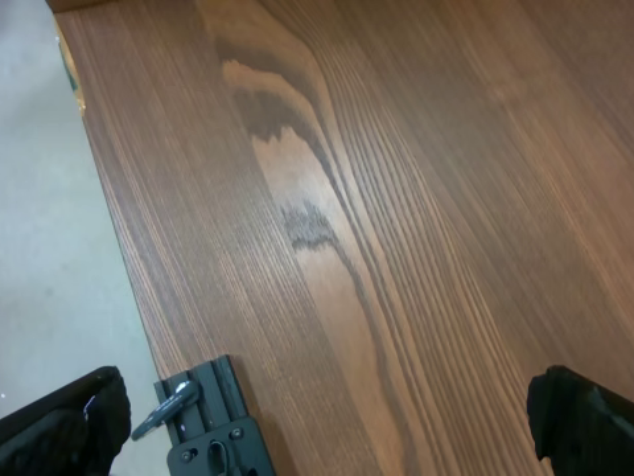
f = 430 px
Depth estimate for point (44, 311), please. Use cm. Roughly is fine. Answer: Approx. 111cm
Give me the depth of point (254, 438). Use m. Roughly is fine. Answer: Approx. 0.33m
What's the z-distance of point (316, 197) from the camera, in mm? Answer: Approx. 424mm
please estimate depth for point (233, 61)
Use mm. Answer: Approx. 469mm
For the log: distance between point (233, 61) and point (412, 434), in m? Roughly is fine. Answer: Approx. 0.41m
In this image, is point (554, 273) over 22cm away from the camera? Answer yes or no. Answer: Yes
